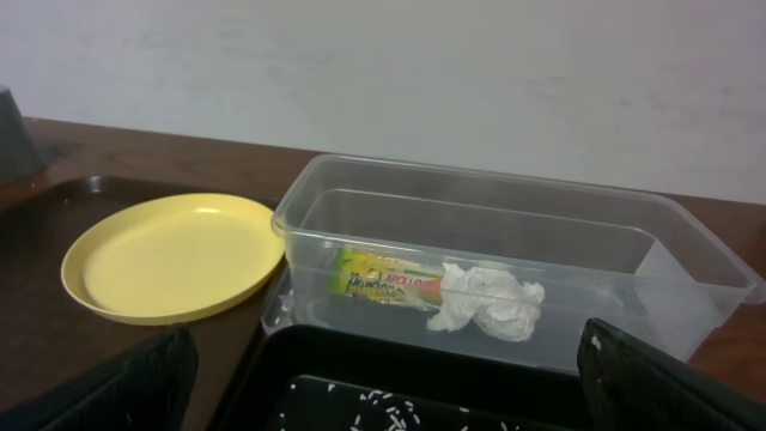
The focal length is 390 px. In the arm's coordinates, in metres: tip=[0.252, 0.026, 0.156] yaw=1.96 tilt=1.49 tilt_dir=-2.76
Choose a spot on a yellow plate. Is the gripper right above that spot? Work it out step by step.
Yellow plate: pixel (176, 258)
Going straight down, the gripper lands: below the image
Gap right in the image ≈ -0.184 m
Gap up in the image ≈ 0.230 m
Image right, in the arm's axes = (cos(yaw), sin(yaw)) = (cos(1.96), sin(1.96)) = (-0.379, 0.925)
Image up, in the arm's axes = (-sin(yaw), cos(yaw)) = (-0.925, -0.379)
Move = gap right × image right + gap up × image up = -0.184 × (-0.379, 0.925) + 0.230 × (-0.925, -0.379) = (-0.143, -0.257) m
New position = tip + move = (0.252, 0.026) + (-0.143, -0.257) = (0.109, -0.231) m
Length of the move = √((-0.143)² + (-0.257)²) = 0.294 m
Lined up (within 0.02 m)? 0.294 ≥ 0.02, so no
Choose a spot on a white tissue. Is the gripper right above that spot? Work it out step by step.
White tissue: pixel (485, 297)
Going straight down, the gripper lands: below the image
Gap right in the image ≈ 0.076 m
Gap up in the image ≈ 0.135 m
Image right, in the arm's axes = (cos(yaw), sin(yaw)) = (cos(1.96), sin(1.96)) = (-0.379, 0.925)
Image up, in the arm's axes = (-sin(yaw), cos(yaw)) = (-0.925, -0.379)
Move = gap right × image right + gap up × image up = 0.076 × (-0.379, 0.925) + 0.135 × (-0.925, -0.379) = (-0.154, 0.019) m
New position = tip + move = (0.252, 0.026) + (-0.154, 0.019) = (0.098, 0.045) m
Length of the move = √((-0.154)² + 0.019²) = 0.155 m
Lined up (within 0.02 m)? 0.155 ≥ 0.02, so no
